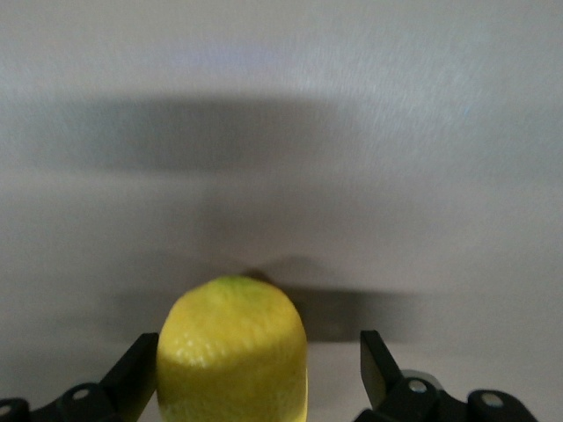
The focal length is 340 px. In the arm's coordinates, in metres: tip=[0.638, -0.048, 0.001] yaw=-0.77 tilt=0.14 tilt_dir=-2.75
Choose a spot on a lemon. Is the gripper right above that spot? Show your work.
Lemon: pixel (234, 356)
Where the gripper would land: (261, 336)
Offset right in the image: about -0.005 m
Offset up in the image: about 0.021 m (measured in the arm's xy plane; from this camera angle, the point appears below the landing spot)
Image right, in the arm's axes = (cos(yaw), sin(yaw)) = (cos(-0.77), sin(-0.77)) = (0.718, -0.696)
Image up, in the arm's axes = (-sin(yaw), cos(yaw)) = (0.696, 0.718)
Move = offset right * image right + offset up * image up = -0.005 * (0.718, -0.696) + 0.021 * (0.696, 0.718) = (0.011, 0.019) m
Goal = tip + move = (0.638, -0.048) + (0.011, 0.019) = (0.649, -0.029) m
Length of the move = sqrt(0.011^2 + 0.019^2) = 0.022 m
Lined up (within 0.02 m)? 0.022 >= 0.02, so no
